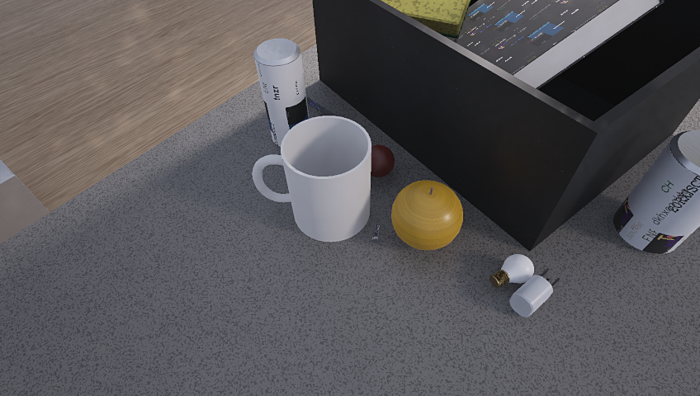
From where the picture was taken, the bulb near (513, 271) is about 16.3 inches away.
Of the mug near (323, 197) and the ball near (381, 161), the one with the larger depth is the ball.
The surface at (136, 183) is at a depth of 20.9 inches.
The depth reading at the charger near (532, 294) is 15.3 inches.
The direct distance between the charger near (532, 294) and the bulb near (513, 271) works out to 1.2 inches.
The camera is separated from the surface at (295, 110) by 20.3 inches.
